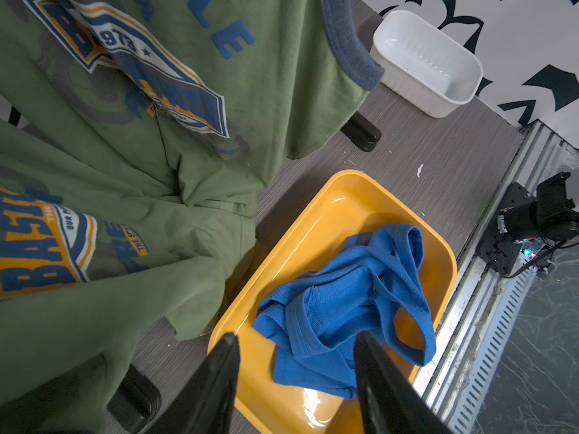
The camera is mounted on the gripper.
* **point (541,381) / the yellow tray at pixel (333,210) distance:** 0.455 m.
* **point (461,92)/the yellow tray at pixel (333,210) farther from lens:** Point (461,92).
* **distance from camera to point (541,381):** 0.424 m.
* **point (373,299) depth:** 0.357 m.
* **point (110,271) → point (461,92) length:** 0.717 m.
